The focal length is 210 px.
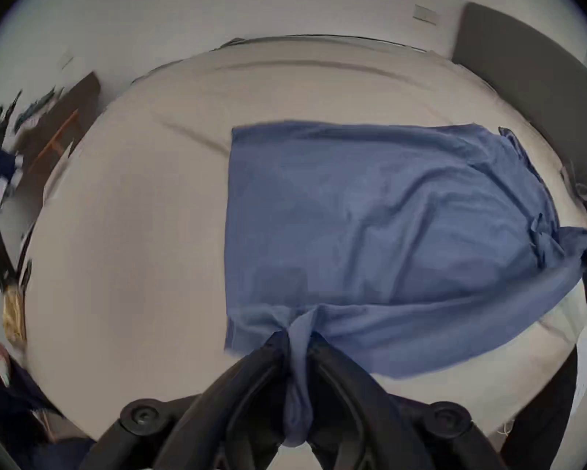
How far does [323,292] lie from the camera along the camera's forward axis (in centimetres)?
18.9

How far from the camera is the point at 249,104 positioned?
366 millimetres

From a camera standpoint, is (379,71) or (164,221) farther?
(379,71)

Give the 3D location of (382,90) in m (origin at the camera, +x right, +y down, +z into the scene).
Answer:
(0.203, -0.336, 0.378)

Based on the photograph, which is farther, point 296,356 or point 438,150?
point 438,150

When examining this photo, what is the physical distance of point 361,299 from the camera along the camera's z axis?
18.2 centimetres

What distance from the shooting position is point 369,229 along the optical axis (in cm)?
21.6

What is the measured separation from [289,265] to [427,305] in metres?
0.14

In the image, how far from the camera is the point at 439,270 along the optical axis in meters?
0.19

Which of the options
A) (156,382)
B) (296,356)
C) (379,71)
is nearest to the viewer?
(296,356)

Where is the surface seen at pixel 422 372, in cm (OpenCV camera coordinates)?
(12.8, 13.5, 14.9)

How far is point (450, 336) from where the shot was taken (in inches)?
6.17

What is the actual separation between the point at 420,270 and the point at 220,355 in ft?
0.73

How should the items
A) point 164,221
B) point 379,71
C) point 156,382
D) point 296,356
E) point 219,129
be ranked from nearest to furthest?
point 296,356
point 156,382
point 164,221
point 219,129
point 379,71

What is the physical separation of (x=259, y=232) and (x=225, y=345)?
12.5 cm

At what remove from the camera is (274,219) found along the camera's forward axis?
0.23 meters

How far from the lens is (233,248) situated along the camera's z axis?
0.22 m

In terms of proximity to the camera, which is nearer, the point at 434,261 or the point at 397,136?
the point at 434,261

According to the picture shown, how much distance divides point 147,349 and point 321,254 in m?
0.23

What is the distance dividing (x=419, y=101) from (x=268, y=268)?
0.50 metres

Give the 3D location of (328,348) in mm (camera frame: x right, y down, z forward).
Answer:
(16, 52, 85)

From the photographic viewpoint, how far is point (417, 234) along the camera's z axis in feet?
0.68

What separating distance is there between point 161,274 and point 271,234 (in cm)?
14.6
